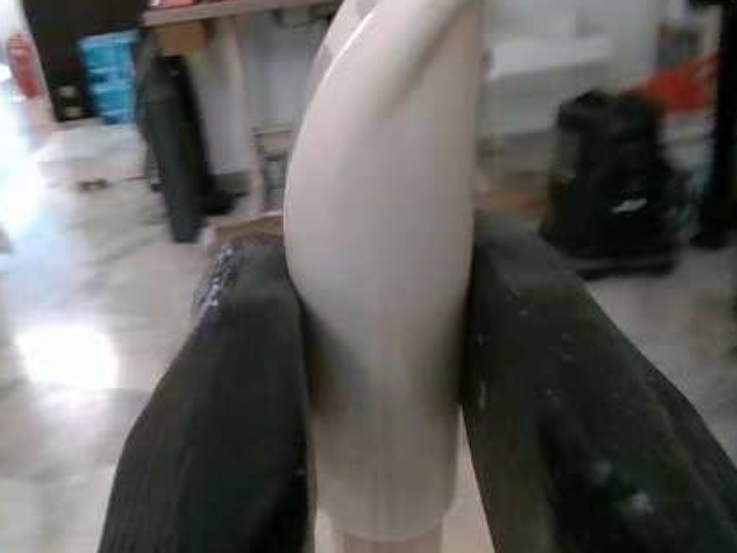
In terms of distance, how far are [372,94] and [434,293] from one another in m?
0.023

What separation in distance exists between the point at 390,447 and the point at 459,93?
0.150 feet

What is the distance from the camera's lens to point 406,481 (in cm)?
9.8

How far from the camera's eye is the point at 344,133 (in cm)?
6.9

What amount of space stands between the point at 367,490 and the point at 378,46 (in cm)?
6.0

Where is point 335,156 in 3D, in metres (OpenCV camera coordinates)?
(-0.003, -0.012, 0.070)

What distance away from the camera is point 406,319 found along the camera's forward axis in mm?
79

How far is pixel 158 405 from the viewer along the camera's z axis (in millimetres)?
65

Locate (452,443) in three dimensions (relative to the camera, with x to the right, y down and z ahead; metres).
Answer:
(0.011, 0.023, 0.100)

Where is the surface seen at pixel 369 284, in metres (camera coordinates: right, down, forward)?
(0.000, 0.001, 0.075)

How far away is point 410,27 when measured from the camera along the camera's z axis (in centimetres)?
6.3

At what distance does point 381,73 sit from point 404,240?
1.7 cm

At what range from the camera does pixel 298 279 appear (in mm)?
79

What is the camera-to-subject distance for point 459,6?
6.3 cm

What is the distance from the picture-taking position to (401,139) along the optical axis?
0.069m

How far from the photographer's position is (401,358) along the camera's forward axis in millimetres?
82
